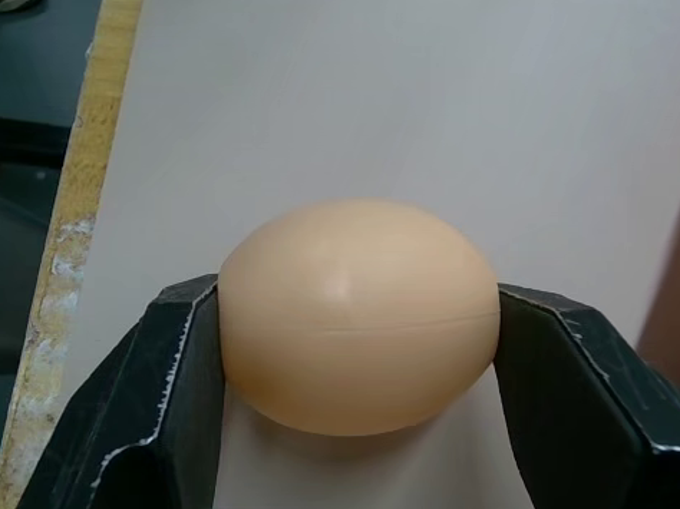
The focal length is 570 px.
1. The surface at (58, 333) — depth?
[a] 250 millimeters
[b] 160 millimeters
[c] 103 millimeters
c
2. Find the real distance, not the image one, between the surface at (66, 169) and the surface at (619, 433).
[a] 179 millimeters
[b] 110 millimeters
b
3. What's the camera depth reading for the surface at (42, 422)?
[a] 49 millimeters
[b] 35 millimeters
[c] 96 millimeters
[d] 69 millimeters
c
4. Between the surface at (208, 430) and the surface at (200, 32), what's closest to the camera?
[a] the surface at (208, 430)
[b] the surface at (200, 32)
a
